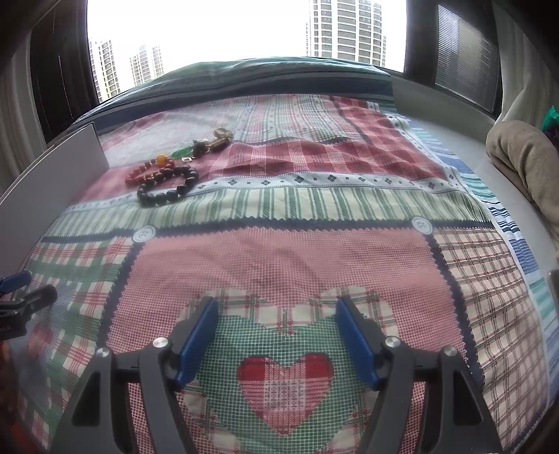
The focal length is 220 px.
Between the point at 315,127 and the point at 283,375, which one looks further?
the point at 315,127

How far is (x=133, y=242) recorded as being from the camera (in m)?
0.158

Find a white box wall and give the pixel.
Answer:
[45,178]

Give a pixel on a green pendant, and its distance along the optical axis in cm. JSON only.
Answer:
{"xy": [182, 153], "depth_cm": 27.0}

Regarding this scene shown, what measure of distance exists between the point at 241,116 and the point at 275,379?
17.06 inches

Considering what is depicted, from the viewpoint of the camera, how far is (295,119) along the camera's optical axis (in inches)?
13.96

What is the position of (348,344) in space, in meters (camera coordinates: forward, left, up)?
(0.089, -0.034, -0.049)

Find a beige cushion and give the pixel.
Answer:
[524,161]

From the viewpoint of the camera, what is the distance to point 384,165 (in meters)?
0.227

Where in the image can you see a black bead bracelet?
(171, 193)

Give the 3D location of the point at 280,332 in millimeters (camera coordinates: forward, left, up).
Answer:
(108, -3, -49)

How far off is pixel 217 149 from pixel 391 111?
50.0cm

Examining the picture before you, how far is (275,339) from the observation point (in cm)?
10.5

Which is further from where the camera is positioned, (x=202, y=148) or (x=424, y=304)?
(x=202, y=148)

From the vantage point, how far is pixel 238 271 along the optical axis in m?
0.135

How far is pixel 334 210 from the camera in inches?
6.85

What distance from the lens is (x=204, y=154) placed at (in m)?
0.260

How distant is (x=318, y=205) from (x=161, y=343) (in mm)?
154

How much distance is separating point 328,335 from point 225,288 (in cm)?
6.7

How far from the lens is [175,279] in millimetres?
132

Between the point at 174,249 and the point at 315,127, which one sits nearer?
the point at 174,249

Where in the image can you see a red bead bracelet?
[147,173]
